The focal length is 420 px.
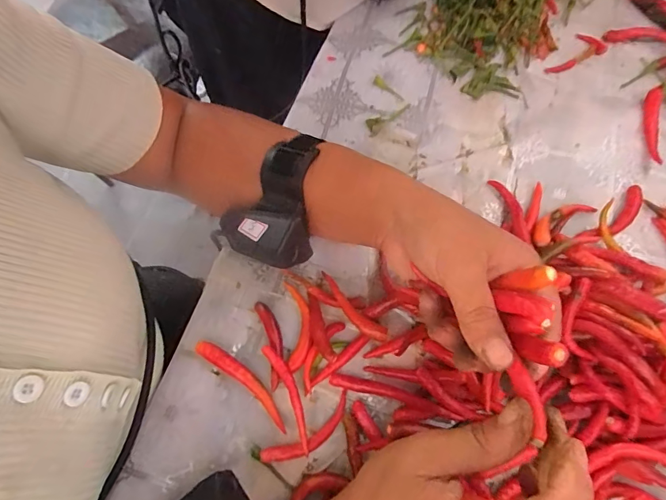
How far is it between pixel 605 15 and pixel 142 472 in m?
0.589

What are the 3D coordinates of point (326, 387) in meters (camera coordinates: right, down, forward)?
(-0.005, 0.101, 0.306)

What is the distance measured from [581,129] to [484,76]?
4.01 inches

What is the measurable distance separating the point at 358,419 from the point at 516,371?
5.01 inches

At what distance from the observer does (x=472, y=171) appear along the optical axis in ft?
1.217

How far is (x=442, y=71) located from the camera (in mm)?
411

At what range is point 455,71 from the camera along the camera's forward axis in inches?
16.13

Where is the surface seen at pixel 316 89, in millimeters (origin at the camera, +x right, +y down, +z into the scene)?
(-16, -154, 401)

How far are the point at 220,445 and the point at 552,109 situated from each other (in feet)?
1.337

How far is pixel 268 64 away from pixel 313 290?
326 millimetres

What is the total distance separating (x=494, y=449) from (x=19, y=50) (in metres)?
0.313

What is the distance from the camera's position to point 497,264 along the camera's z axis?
0.230m

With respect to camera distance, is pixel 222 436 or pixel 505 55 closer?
pixel 222 436

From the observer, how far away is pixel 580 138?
0.381m

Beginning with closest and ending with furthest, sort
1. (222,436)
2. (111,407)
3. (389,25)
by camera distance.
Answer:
1. (111,407)
2. (222,436)
3. (389,25)

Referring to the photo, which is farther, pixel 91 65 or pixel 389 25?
pixel 389 25

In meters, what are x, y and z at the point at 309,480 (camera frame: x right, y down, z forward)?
(-0.015, 0.154, 0.278)

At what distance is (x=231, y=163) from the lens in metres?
0.319

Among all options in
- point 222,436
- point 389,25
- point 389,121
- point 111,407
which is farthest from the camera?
point 389,25

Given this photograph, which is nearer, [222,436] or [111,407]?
[111,407]

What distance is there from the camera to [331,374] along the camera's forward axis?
303 mm

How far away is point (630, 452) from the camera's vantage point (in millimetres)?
264

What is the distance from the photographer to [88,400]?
0.221 meters
